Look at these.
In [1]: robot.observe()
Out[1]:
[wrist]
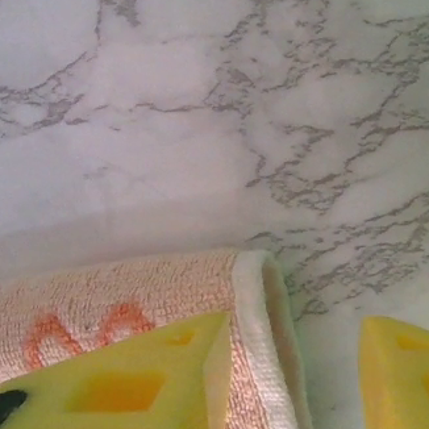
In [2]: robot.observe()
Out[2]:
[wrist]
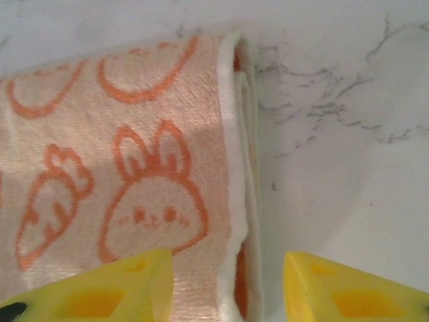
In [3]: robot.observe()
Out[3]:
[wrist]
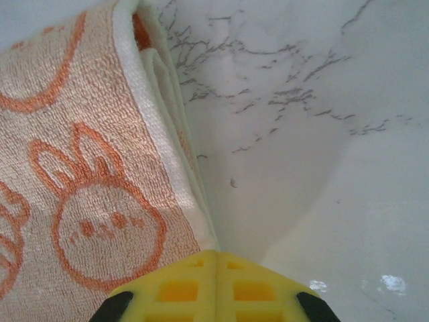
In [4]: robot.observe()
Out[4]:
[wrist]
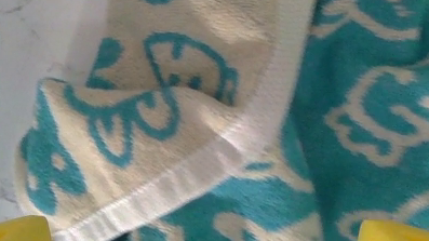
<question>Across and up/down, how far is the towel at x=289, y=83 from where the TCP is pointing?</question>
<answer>Move the gripper 1.1 inches to the right and 0.4 inches up.</answer>
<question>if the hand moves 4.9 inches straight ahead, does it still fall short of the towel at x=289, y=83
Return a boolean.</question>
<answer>False</answer>
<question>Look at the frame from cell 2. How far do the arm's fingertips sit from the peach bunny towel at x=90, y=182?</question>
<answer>Distance is 3.7 inches.</answer>
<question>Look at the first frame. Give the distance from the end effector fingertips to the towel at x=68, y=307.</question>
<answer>Distance is 2.5 inches.</answer>
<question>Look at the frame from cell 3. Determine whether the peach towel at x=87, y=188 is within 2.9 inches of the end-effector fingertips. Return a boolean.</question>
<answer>True</answer>
